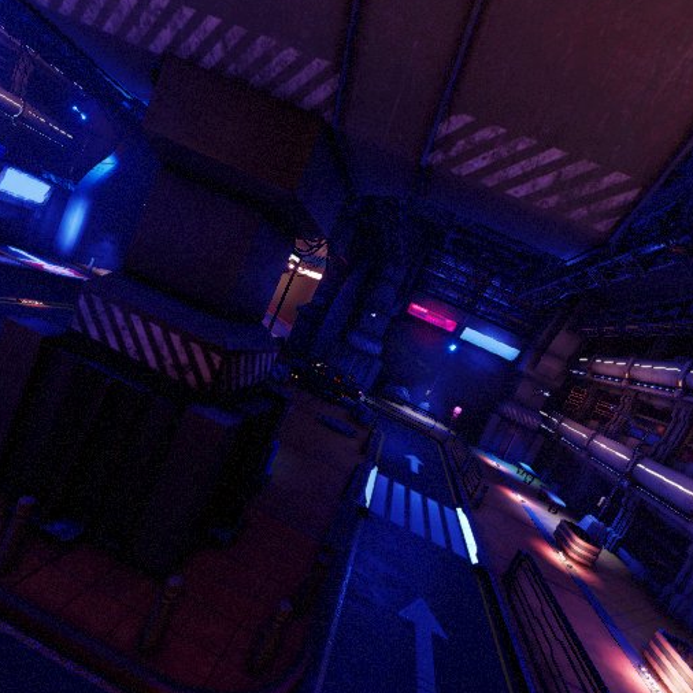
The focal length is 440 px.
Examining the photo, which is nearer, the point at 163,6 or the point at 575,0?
the point at 575,0

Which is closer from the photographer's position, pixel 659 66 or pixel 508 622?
pixel 659 66

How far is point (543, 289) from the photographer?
2256 cm

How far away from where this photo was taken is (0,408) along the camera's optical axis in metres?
6.99

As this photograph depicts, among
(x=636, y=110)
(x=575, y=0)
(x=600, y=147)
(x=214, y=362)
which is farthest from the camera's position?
(x=214, y=362)

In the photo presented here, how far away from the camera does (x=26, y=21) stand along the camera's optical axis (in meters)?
20.9

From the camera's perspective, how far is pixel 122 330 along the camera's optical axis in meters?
7.25

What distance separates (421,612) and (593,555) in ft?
35.4

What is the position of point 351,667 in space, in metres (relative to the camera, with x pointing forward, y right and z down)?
(6.79, 0.07, 5.24)

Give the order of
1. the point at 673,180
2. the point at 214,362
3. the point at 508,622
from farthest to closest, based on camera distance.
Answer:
the point at 673,180
the point at 508,622
the point at 214,362

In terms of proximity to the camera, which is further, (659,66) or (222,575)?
(222,575)

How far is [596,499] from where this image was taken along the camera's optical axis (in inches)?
931

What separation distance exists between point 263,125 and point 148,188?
35202 mm

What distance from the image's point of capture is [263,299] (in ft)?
29.6

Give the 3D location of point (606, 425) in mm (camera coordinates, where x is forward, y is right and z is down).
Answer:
(25261, 15098, 4664)

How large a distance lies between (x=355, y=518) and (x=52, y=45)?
2635cm

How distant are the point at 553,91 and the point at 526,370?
28781mm

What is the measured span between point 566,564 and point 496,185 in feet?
48.6

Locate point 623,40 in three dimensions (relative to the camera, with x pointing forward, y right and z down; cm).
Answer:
(491, 296, -324)

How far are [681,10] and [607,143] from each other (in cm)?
128

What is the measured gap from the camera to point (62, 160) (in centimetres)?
3718

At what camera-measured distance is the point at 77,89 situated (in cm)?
3599

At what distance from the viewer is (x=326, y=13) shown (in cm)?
587
